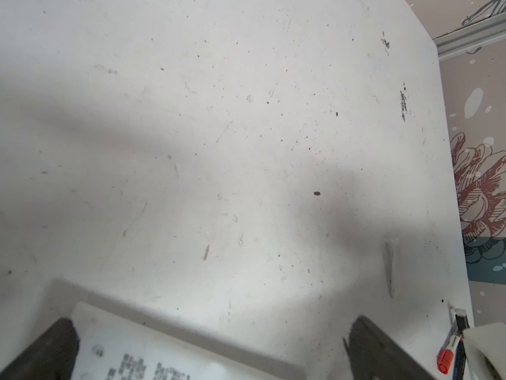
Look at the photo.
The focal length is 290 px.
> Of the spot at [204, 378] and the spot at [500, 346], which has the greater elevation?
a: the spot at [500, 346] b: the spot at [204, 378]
a
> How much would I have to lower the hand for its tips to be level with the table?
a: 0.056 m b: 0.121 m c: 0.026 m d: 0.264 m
a
